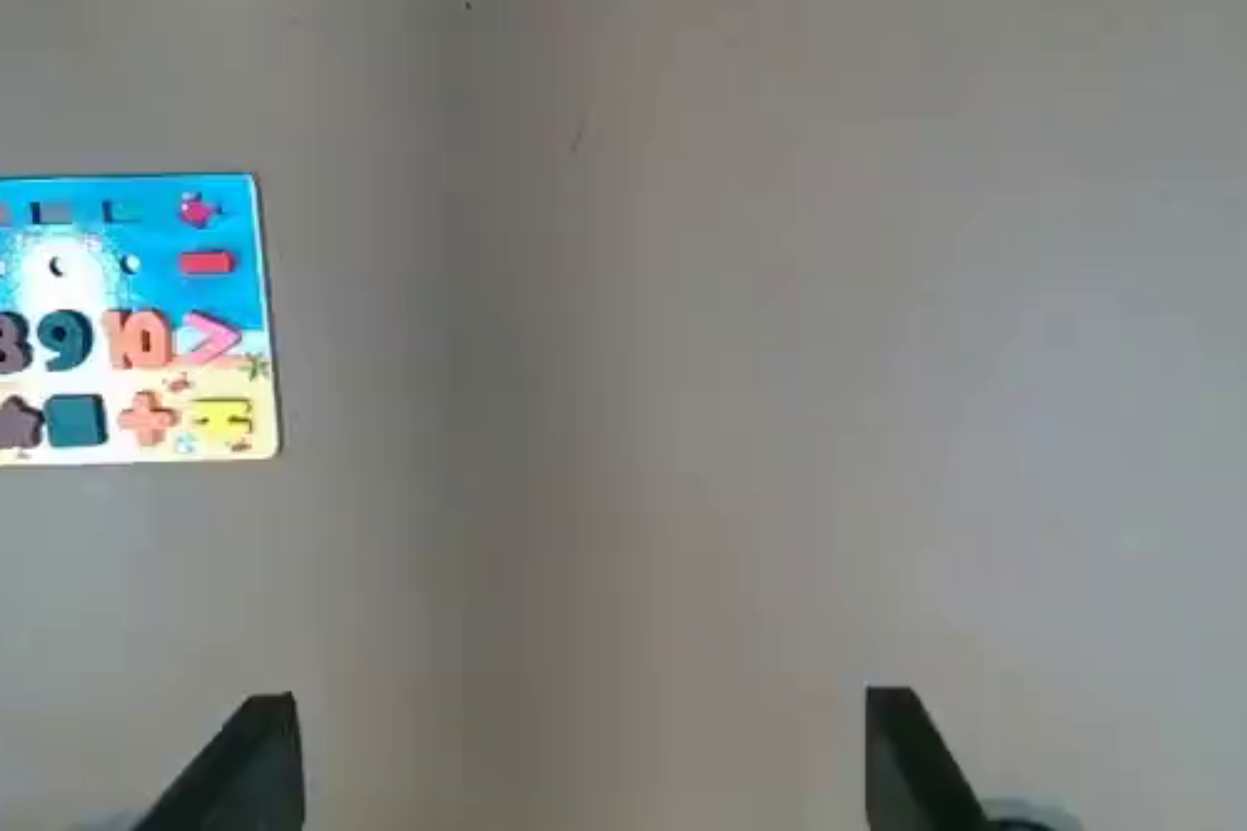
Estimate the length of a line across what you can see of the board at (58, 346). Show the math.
True size ≈ 17.9 cm
Endpoints: (55, 177), (61, 462)
Size in pixels = sqrt((61 - 55)^2 + (462 - 177)^2) = 285 px
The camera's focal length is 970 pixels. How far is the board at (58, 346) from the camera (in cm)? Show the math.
Distance from the camera = focal length * true size / size in pixels = 970 * 17.9 / 285 = 60.9 cm
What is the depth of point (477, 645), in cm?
63.9
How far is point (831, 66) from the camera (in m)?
0.575
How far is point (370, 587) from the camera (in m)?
0.632
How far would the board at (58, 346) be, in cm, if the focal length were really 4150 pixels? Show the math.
Distance from the camera = focal length * true size / size in pixels = 4150 * 17.9 / 285 = 260.6 cm
